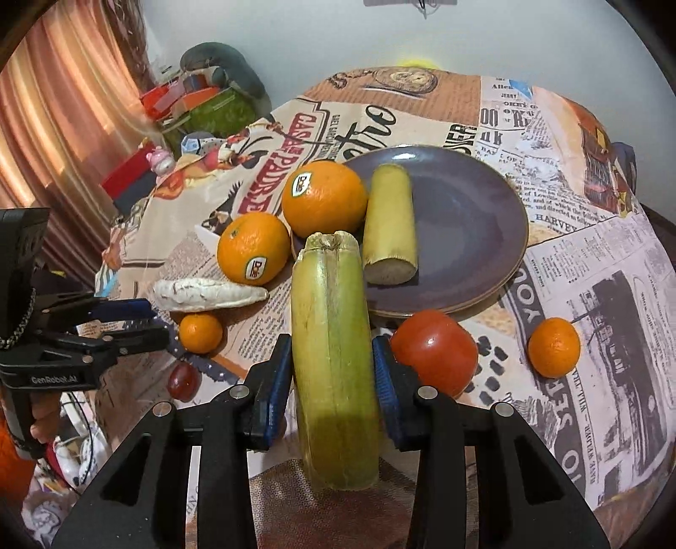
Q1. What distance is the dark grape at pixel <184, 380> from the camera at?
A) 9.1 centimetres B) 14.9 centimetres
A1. B) 14.9 centimetres

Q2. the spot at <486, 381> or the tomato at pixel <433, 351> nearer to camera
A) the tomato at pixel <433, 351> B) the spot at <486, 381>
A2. A) the tomato at pixel <433, 351>

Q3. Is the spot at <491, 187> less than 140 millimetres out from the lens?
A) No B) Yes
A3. A) No

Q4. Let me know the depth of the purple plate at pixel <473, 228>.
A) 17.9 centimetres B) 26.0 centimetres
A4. A) 17.9 centimetres

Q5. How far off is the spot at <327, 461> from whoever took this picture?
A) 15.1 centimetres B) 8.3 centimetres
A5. B) 8.3 centimetres

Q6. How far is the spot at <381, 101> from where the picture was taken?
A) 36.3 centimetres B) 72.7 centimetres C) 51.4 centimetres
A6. A) 36.3 centimetres

